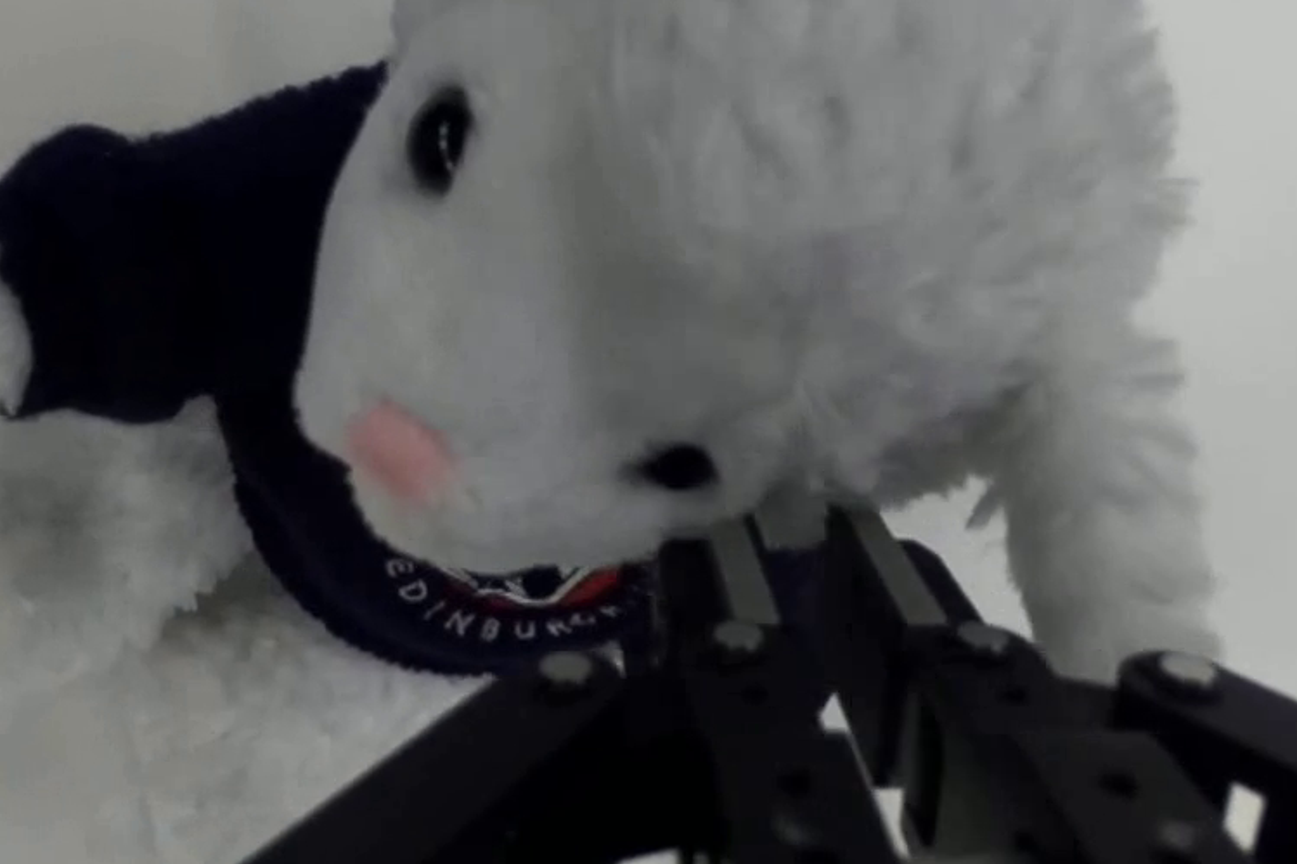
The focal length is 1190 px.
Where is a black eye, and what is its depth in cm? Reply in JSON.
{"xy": [440, 125], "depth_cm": 14.1}
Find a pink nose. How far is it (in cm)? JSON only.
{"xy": [402, 457], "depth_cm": 14.7}
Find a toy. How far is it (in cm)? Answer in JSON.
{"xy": [409, 264], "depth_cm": 14.2}
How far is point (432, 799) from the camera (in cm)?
10.1
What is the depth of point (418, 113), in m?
0.141
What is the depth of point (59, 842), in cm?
31.6
